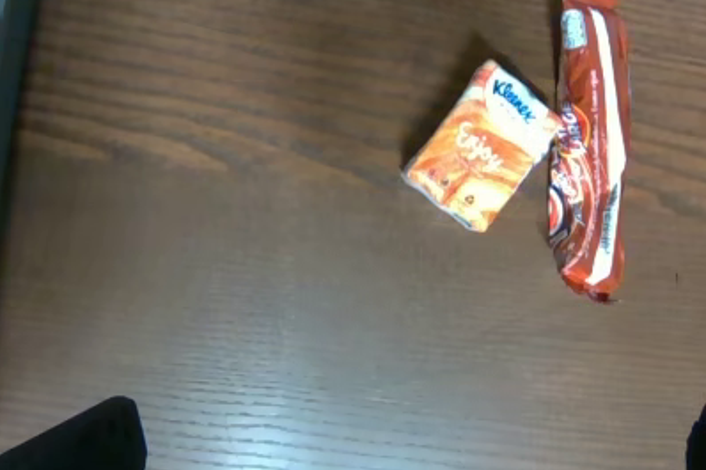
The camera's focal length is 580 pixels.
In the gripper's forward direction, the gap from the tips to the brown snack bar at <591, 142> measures 22.3cm.
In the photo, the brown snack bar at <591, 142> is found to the right of the gripper.
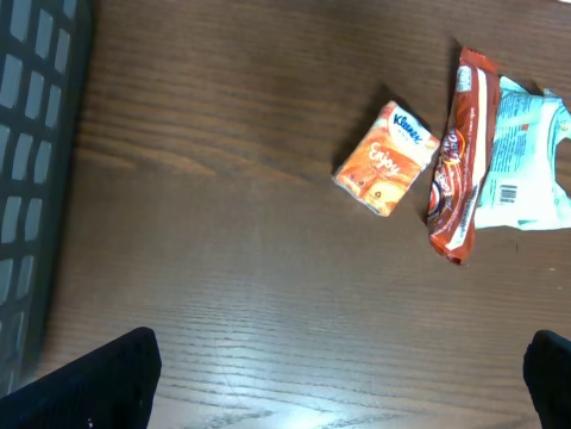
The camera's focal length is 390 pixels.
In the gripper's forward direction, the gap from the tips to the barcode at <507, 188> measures 20.5cm.
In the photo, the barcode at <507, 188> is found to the right of the gripper.
